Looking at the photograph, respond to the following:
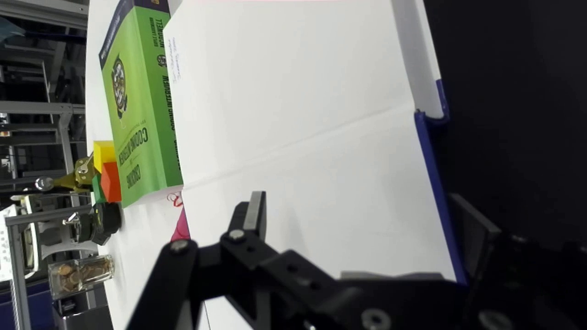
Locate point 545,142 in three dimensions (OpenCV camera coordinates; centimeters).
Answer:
(11.4, -1.0, 14.0)

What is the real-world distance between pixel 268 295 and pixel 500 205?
0.420ft

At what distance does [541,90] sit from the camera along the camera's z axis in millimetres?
139

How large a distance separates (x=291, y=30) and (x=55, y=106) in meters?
3.24

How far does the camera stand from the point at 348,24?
171mm

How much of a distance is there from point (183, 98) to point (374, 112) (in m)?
0.22

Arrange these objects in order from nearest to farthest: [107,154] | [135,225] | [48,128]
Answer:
[107,154], [135,225], [48,128]

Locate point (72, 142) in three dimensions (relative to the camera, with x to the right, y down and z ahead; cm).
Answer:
(-222.3, -22.5, 323.1)

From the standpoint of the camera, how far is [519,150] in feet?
0.48

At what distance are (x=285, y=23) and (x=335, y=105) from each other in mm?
70

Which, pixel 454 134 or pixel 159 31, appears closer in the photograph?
pixel 454 134

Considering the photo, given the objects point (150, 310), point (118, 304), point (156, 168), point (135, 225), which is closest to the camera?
point (150, 310)

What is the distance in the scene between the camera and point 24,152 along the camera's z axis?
3.54m

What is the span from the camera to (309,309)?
77 millimetres

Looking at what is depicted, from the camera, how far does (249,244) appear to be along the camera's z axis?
111 mm

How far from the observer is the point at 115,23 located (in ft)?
1.41

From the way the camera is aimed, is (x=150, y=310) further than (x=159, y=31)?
No

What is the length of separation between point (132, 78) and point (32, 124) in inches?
142.18

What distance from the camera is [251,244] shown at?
0.362 ft

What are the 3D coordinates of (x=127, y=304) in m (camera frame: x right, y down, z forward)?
(-0.360, 0.312, 0.701)

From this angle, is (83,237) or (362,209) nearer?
(362,209)

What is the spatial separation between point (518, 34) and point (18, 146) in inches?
165.72

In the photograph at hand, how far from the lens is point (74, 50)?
9.289ft
